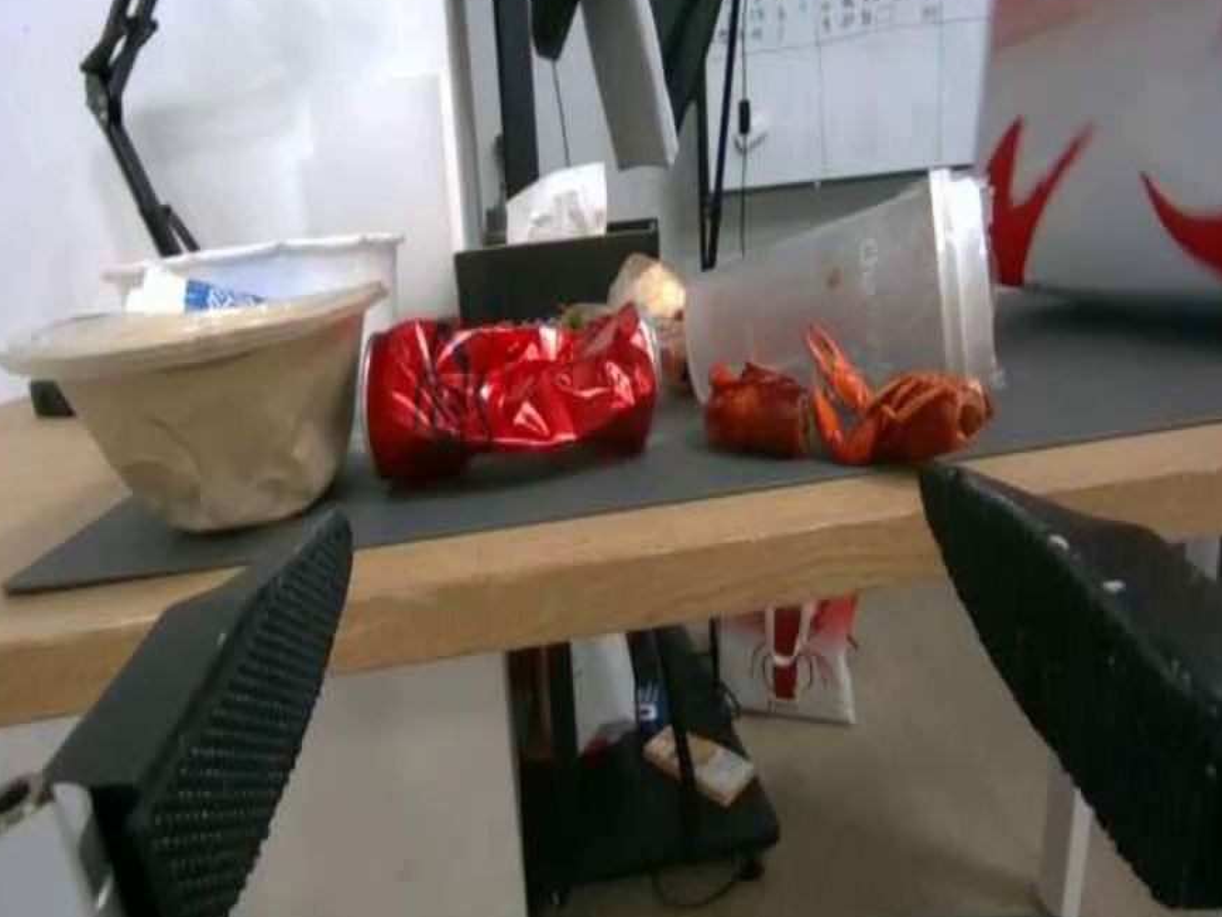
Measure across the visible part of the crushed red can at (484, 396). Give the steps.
Physical size ≈ 12.9 cm
Edges: (365, 405), (657, 384)
Size in pixels = √((657 - 365)² + (405 - 384)²) = 293 px
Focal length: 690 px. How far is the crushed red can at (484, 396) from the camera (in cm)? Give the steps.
Distance = focal length × physical size / size in pixels = 690 × 12.9 / 293 = 30.4 cm
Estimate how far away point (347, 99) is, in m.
0.795
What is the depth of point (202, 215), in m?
0.832
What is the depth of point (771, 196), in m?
2.974
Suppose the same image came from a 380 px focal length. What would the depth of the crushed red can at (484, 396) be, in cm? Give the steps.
Distance = focal length × physical size / size in pixels = 380 × 12.9 / 293 = 16.7 cm
